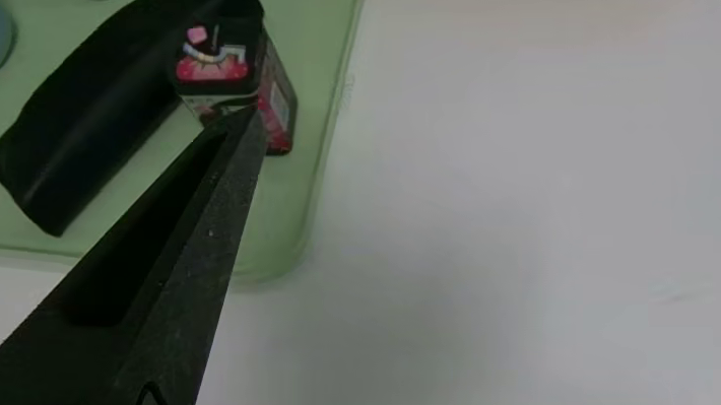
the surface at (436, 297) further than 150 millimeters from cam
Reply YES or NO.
YES.

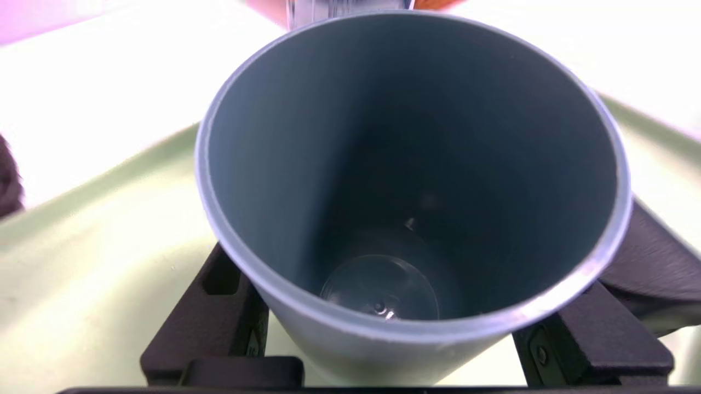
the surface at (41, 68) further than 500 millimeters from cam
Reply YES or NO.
NO.

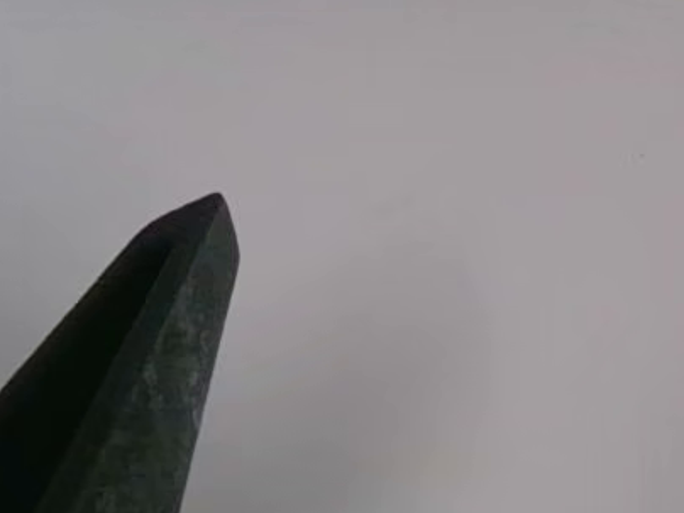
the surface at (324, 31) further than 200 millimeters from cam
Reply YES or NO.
YES.

